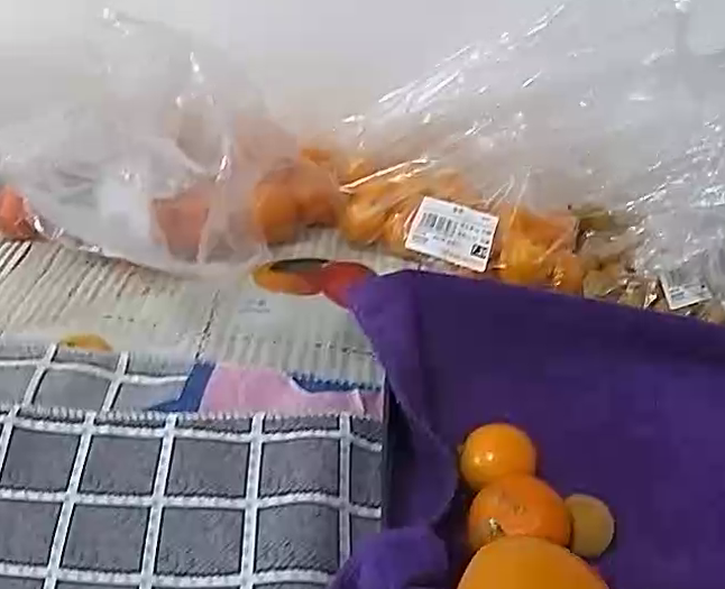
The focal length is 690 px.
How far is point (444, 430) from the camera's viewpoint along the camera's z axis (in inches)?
12.85

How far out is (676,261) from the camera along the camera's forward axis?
41.5 centimetres

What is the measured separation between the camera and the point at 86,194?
0.369m

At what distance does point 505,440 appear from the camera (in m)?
0.287

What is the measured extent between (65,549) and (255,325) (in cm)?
16.6

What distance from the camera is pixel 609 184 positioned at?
44.9 centimetres

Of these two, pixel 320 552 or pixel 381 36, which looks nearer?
pixel 320 552

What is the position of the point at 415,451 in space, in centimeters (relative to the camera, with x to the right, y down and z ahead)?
(2.3, 6.8, 29.4)

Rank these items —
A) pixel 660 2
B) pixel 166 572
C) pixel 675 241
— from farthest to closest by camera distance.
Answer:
pixel 675 241
pixel 660 2
pixel 166 572

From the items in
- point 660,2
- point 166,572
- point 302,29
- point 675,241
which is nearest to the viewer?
point 166,572

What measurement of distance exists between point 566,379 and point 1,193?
0.385 meters

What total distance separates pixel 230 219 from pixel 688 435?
0.935 feet

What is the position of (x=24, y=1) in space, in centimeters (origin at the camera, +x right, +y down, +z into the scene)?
(-27.5, -23.6, 46.1)

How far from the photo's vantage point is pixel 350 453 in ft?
1.018

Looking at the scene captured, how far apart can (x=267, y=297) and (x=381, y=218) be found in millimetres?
98

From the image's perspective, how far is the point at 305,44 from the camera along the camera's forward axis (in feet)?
1.574

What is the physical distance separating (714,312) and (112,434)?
37.5 cm

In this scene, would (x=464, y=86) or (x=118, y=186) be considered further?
(x=464, y=86)

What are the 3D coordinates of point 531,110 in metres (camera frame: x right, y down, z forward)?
(0.103, -0.122, 0.431)

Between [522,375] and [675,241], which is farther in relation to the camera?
[675,241]

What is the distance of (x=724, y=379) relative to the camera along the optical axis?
0.384 meters

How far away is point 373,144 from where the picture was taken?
1.497 feet

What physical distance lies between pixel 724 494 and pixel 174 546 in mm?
270
